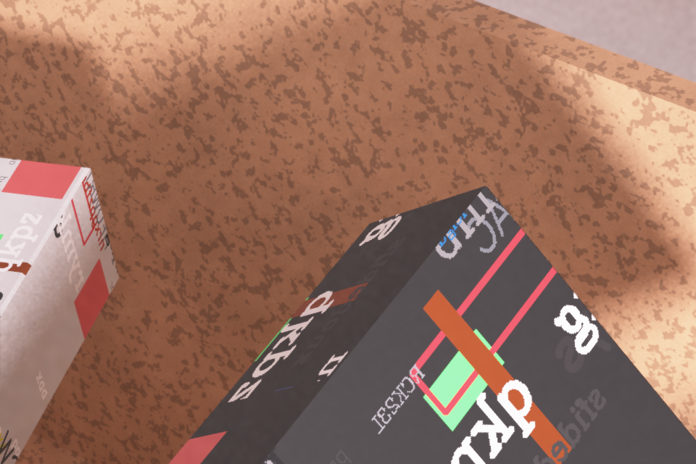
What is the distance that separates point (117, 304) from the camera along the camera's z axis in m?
0.715

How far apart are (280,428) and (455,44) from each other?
8.01 inches

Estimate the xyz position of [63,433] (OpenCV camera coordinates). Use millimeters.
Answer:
(-93, 66, 765)

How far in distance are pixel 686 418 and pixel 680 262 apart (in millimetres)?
49

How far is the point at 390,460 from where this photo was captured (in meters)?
0.411

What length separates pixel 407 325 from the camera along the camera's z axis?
419mm

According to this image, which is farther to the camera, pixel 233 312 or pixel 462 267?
pixel 233 312

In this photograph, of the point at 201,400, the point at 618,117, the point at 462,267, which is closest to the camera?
the point at 462,267

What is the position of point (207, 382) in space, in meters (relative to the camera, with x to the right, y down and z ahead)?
(-0.043, 0.046, 0.710)

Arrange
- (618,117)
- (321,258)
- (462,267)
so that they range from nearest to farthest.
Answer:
(462,267) → (618,117) → (321,258)

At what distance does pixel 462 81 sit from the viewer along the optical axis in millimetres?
591

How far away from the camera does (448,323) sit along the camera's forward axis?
42.4 centimetres

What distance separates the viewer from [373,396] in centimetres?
41.2

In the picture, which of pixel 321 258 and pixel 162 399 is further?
pixel 162 399

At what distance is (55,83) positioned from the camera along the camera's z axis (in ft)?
2.230

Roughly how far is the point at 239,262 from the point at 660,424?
246 mm

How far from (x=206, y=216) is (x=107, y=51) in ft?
0.181

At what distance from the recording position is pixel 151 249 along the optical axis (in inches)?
27.28

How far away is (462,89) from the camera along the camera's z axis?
1.944 feet

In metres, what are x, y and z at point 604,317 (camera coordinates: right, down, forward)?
(0.066, 0.022, 0.605)

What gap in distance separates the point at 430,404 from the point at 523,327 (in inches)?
1.05

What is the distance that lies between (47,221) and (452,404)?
164 millimetres
